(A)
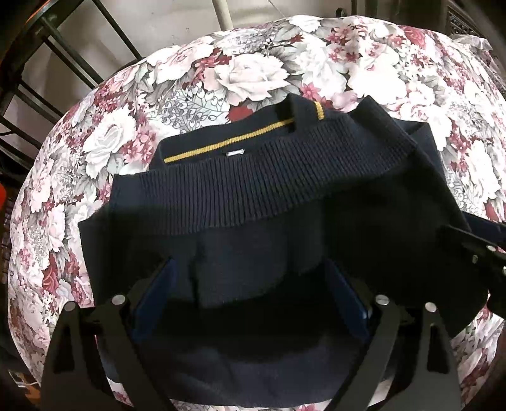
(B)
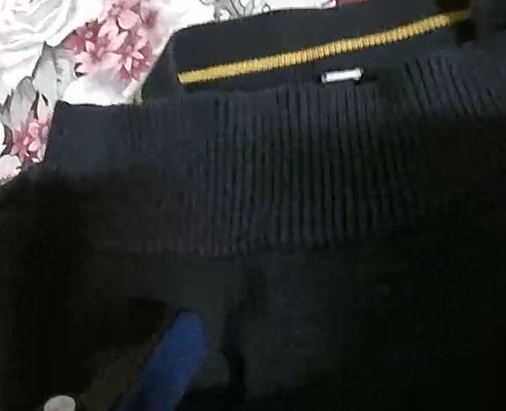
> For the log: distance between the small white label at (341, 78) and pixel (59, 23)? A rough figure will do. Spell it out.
sixteen centimetres
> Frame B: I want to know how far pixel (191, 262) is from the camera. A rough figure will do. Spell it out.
fifteen centimetres
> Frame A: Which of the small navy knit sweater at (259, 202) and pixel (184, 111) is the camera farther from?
pixel (184, 111)
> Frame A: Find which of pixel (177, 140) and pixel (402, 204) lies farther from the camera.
pixel (177, 140)
